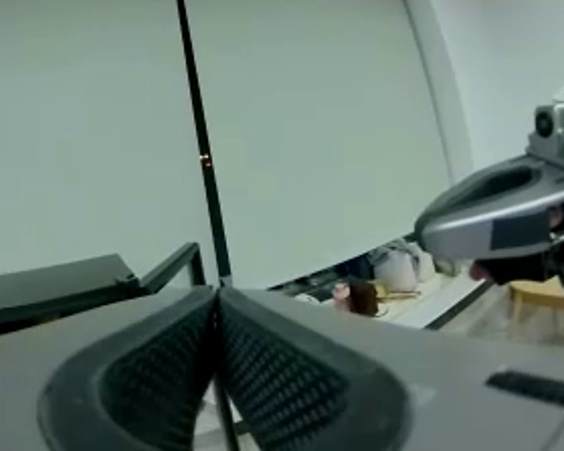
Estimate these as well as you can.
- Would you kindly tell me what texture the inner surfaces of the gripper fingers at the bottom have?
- They have a dark, grid-like textured pattern.
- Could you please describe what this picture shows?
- A gripper's two dark-rimmed fingers meet in the foreground, with another gripper at the right, a large pale panel behind, and some assorted items on a light surface in the background.
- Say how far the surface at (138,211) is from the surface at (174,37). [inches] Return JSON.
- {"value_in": 34.3}
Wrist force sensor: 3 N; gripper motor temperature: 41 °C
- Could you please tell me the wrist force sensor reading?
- The wrist force sensor reads 3 N.
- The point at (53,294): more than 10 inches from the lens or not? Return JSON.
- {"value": true}
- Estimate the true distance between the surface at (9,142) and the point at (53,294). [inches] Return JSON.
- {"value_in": 35.9}
